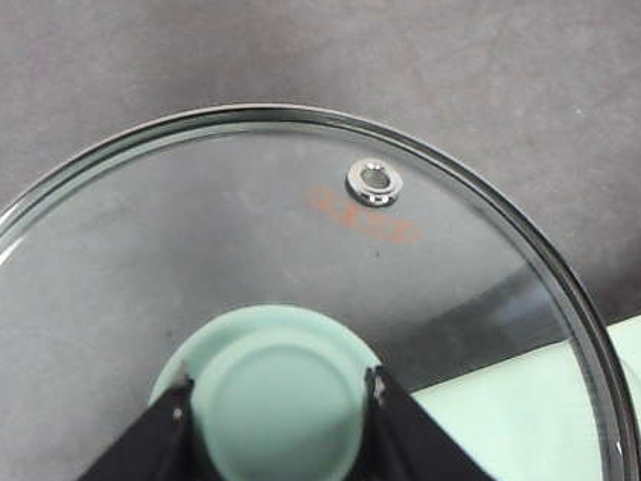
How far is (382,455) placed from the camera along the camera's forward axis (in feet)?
0.335

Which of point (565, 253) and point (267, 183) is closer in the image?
point (267, 183)

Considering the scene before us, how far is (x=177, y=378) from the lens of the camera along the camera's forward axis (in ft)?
0.375

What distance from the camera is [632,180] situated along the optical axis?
426 millimetres

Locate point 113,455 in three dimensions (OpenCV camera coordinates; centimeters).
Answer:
(-2.7, 2.8, 9.0)

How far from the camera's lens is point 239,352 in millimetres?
109

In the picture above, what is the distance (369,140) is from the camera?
0.169 metres

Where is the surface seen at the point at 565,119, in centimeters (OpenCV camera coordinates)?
(15.2, -7.5, 43.9)

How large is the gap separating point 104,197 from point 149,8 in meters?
0.343

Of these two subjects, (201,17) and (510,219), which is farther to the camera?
(201,17)

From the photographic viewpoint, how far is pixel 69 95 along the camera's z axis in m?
0.438

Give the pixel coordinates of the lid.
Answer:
(87, 305)

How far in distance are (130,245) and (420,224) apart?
70 millimetres

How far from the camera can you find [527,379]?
9.89 inches

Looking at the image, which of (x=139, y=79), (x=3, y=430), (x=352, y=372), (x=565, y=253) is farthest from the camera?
(x=139, y=79)

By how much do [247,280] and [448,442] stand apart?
0.310 feet

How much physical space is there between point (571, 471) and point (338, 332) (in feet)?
0.230

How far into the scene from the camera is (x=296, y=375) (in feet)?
0.356
